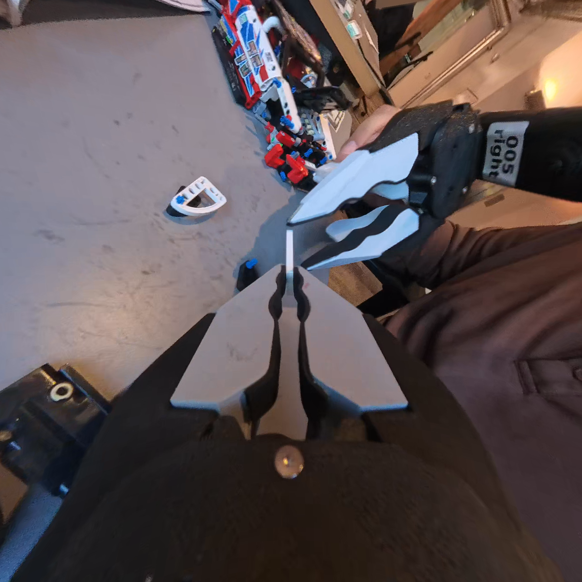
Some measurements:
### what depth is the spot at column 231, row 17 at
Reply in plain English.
The depth is 0.264 m.

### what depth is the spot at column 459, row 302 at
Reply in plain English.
The depth is 0.290 m.

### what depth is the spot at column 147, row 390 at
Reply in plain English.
The depth is 0.067 m.

